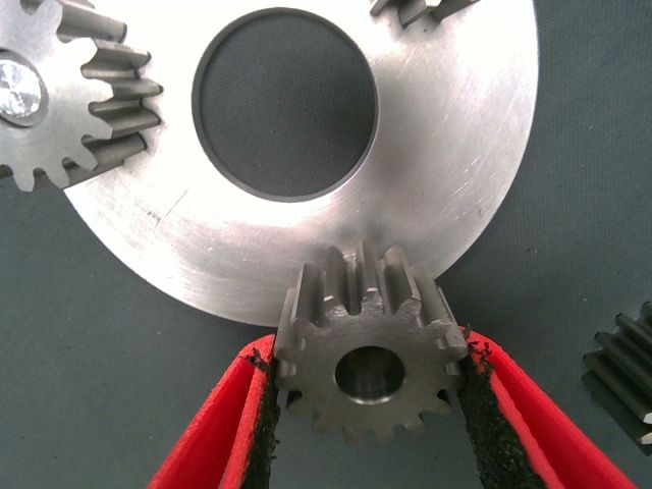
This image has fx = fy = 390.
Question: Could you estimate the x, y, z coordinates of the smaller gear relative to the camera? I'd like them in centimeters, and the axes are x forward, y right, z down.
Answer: (7.9, 1.4, 2.1)

